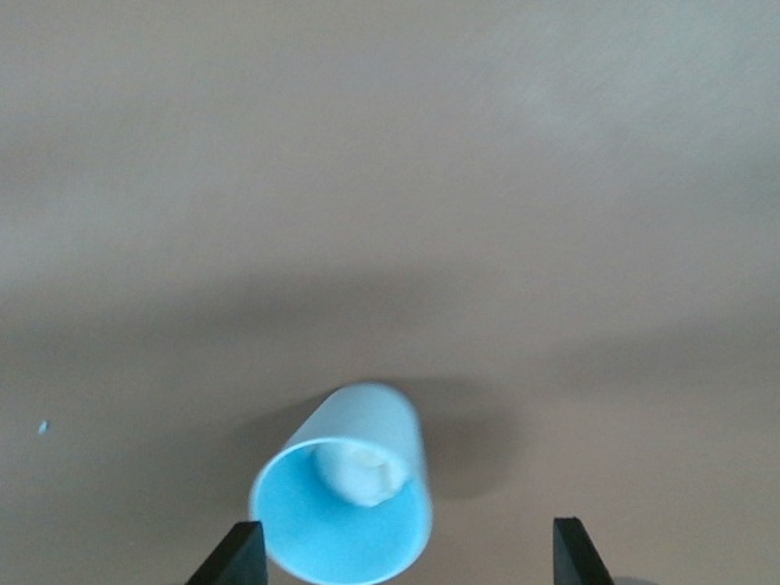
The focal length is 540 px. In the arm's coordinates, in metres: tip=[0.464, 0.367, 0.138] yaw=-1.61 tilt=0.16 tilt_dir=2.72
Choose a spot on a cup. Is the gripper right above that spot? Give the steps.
Cup: pixel (348, 506)
Going straight down, the gripper lands at: (439, 379)
Error right in the image ≈ -0.046 m
Error up in the image ≈ -0.060 m
Image right, in the arm's axes = (cos(yaw), sin(yaw)) = (cos(-1.61), sin(-1.61)) = (-0.039, -0.999)
Image up, in the arm's axes = (-sin(yaw), cos(yaw)) = (0.999, -0.039)
Move = error right · image right + error up · image up = -0.046 · (-0.039, -0.999) + (-0.060) · (0.999, -0.039) = (-0.058, 0.048) m
Target = tip + move = (0.464, 0.367) + (-0.058, 0.048) = (0.406, 0.415) m
Length of the move = √((-0.058)² + 0.048²) = 0.075 m
Lined up (within 0.02 m)? 0.075 ≥ 0.02, so no
